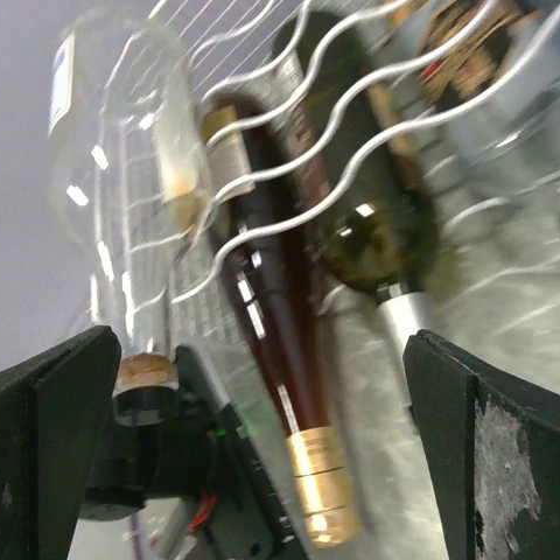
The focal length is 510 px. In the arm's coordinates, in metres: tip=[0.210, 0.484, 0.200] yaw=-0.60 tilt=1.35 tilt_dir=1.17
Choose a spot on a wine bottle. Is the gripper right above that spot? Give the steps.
Wine bottle: pixel (266, 273)
Spot straight below the gripper: (490, 411)
Gap right in the picture ≈ -0.112 m
Gap up in the picture ≈ 0.094 m
Picture right, in the arm's axes = (cos(yaw), sin(yaw)) = (cos(-0.60), sin(-0.60)) = (0.825, -0.565)
Picture up, in the arm's axes = (-sin(yaw), cos(yaw)) = (0.565, 0.825)
Move = gap right × picture right + gap up × picture up = -0.112 × (0.825, -0.565) + 0.094 × (0.565, 0.825) = (-0.039, 0.141) m
Target = tip + move = (0.210, 0.484) + (-0.039, 0.141) = (0.171, 0.625) m
Length of the move = √((-0.039)² + 0.141²) = 0.146 m
Lined up (within 0.02 m)? 0.146 ≥ 0.02, so no
